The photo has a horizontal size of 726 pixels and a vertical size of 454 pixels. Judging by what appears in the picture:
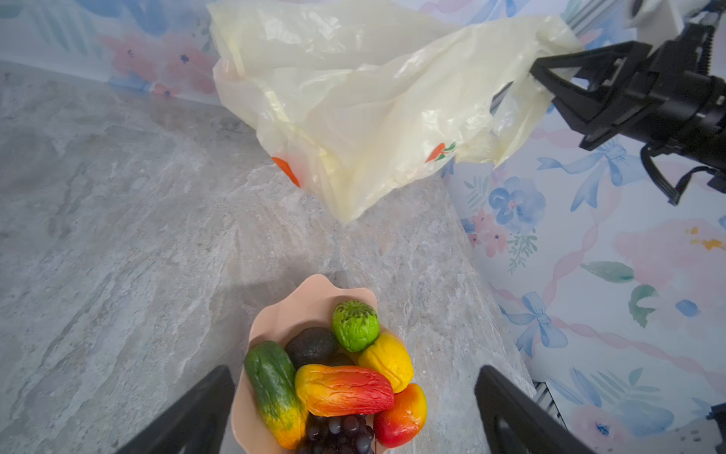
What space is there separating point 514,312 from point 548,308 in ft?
0.28

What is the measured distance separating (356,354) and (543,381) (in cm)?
66.0

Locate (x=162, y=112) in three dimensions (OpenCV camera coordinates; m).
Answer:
(-0.310, -0.177, 0.403)

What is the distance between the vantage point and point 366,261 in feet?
1.65

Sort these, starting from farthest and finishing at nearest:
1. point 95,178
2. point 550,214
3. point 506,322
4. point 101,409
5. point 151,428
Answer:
point 506,322
point 550,214
point 95,178
point 101,409
point 151,428

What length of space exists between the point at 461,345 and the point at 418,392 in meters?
0.27

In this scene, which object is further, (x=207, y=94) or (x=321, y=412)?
(x=207, y=94)

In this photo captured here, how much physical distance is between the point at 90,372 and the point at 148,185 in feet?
0.70

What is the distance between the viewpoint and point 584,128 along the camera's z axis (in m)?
0.27

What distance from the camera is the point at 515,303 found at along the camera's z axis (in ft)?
2.45

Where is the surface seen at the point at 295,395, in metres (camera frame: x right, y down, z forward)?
(-0.071, 0.176, 0.290)

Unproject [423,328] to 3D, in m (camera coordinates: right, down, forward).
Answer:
(0.133, 0.185, 0.518)

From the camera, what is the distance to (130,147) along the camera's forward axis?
353 millimetres

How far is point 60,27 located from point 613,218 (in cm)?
102.6

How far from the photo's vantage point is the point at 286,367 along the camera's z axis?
29.6 centimetres

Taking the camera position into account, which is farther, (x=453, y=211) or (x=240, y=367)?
(x=453, y=211)

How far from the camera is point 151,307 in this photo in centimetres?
29.9

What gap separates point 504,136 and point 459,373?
441mm

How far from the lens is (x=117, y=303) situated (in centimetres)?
28.5

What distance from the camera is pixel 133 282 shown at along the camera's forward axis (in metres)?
0.30

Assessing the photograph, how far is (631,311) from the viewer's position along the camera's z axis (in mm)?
567

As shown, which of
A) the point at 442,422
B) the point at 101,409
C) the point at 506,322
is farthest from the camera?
the point at 506,322

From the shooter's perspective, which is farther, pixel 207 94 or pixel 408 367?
pixel 207 94
